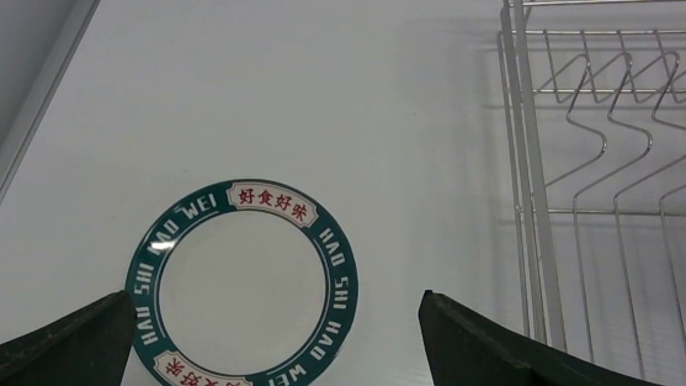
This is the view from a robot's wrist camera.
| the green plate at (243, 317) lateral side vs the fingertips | left |
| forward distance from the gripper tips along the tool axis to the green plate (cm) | 11.6 |
